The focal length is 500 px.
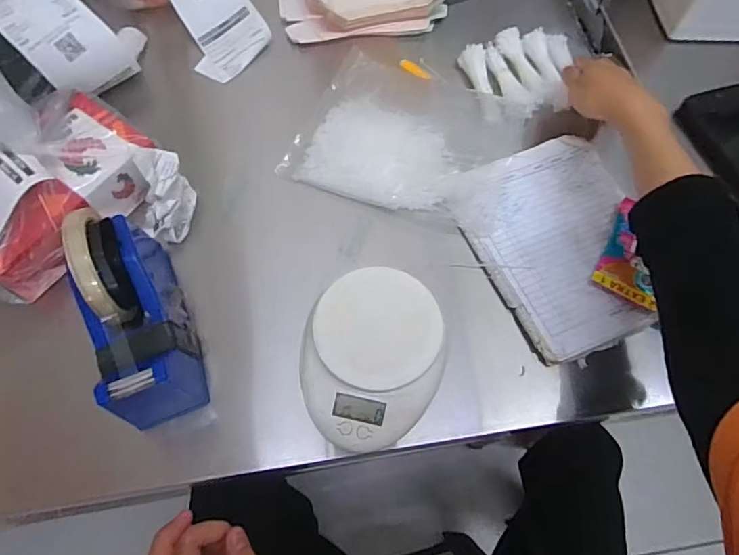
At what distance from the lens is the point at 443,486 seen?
113.7cm

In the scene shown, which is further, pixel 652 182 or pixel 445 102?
pixel 445 102

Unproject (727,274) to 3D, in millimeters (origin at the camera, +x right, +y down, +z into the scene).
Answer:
(247, -2, 345)

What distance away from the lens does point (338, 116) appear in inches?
21.18

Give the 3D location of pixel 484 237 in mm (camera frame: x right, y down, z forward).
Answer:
(111, -38, 481)

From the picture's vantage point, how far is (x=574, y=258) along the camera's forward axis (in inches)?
18.61

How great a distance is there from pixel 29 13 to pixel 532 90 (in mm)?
508

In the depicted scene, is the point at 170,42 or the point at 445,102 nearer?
the point at 445,102

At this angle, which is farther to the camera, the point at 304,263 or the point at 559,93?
the point at 304,263

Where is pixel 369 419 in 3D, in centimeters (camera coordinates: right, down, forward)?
(0.0, 11.5, 40.2)

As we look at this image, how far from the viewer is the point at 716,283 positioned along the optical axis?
0.348m

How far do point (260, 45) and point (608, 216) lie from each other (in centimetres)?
42.7

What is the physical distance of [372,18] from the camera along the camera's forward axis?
59.8 centimetres

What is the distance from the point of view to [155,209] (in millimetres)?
459

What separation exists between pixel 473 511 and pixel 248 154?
0.889m

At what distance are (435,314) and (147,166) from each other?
11.04 inches

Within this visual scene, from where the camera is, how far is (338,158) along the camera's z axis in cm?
49.8

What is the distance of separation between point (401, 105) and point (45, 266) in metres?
0.385

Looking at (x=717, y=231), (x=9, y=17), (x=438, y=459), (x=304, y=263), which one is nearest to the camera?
(x=717, y=231)

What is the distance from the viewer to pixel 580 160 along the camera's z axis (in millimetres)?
517

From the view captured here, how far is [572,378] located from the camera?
0.546 m

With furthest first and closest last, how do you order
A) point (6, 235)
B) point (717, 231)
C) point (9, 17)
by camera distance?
point (9, 17) > point (6, 235) > point (717, 231)

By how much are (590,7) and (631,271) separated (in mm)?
360
